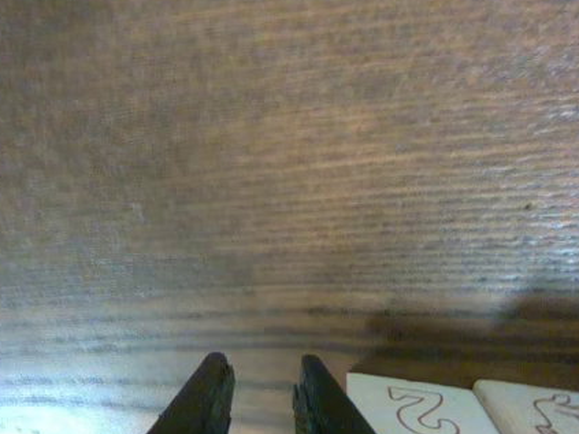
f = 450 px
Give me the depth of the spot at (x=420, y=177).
Its depth is about 0.111 meters.
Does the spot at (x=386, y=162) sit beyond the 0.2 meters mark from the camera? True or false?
false
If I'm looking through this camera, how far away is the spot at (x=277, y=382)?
About 0.118 meters from the camera.
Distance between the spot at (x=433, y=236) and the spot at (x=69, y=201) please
Just about 0.098 meters.
